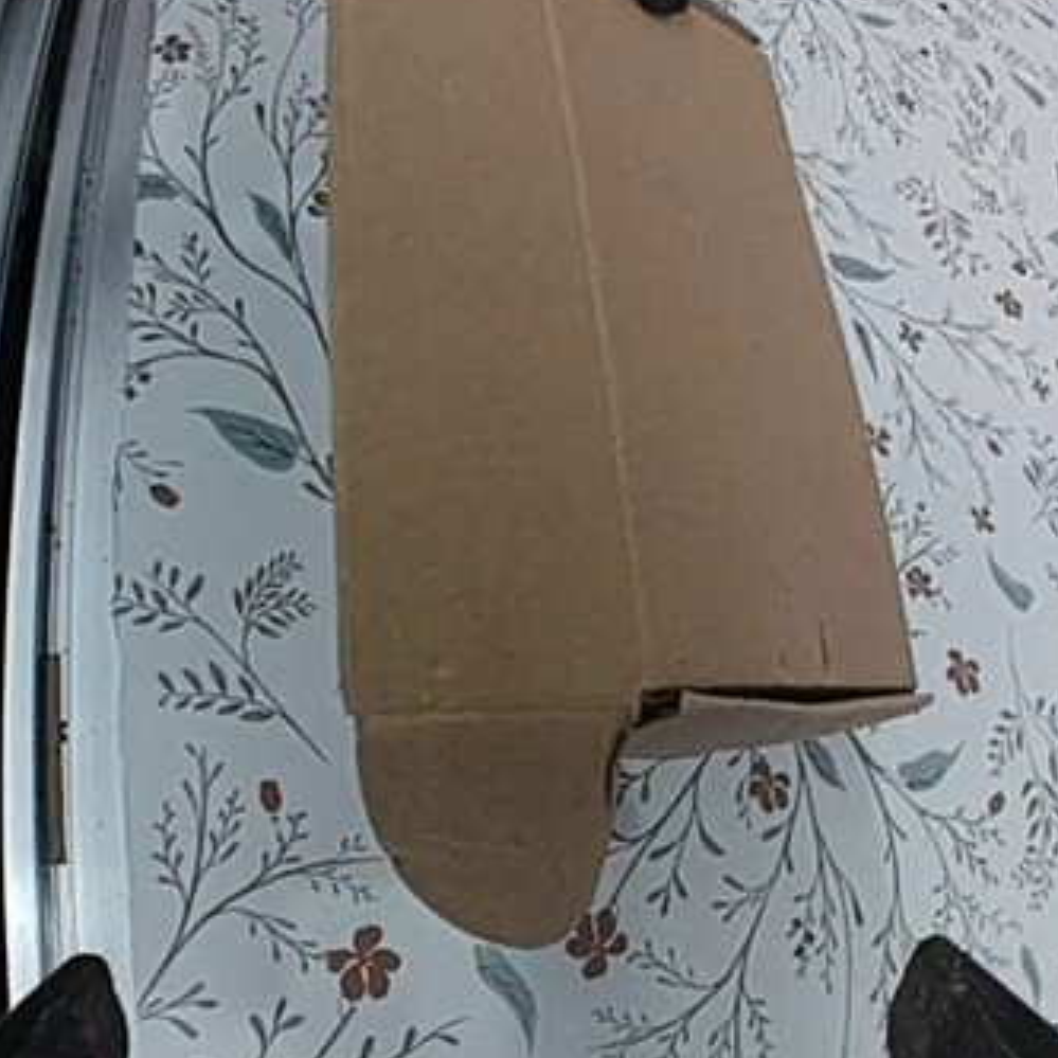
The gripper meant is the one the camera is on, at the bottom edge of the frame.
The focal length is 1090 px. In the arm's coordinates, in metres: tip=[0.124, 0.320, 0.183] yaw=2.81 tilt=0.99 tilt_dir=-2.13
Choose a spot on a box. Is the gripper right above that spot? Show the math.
Box: at (570, 335)
Spot straight below the gripper: (279, 1014)
Gap right in the picture ≈ 0.023 m
Gap up in the picture ≈ 0.103 m
Picture right, in the arm's axes = (cos(yaw), sin(yaw)) = (cos(2.81), sin(2.81)) = (-0.946, 0.326)
Picture up, in the arm's axes = (-sin(yaw), cos(yaw)) = (-0.326, -0.946)
Move = gap right × picture right + gap up × picture up = 0.023 × (-0.946, 0.326) + 0.103 × (-0.326, -0.946) = (-0.055, -0.090) m
Goal = tip + move = (0.124, 0.320) + (-0.055, -0.090) = (0.069, 0.230) m
Length of the move = √((-0.055)² + (-0.090)²) = 0.105 m
Lined up (within 0.02 m)? 0.105 ≥ 0.02, so no
